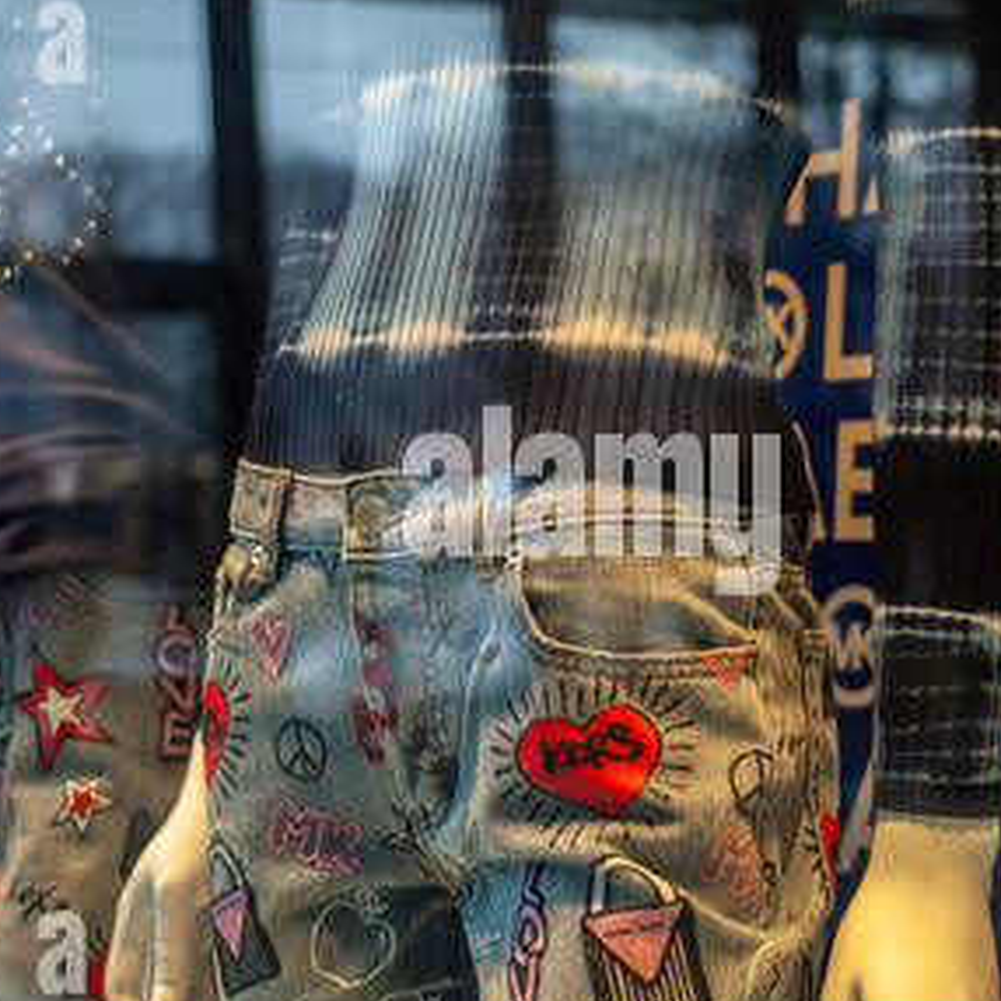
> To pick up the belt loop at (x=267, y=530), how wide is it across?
0.01 meters
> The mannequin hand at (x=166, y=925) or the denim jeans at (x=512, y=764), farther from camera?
the mannequin hand
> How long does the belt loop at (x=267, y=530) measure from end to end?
0.07 meters
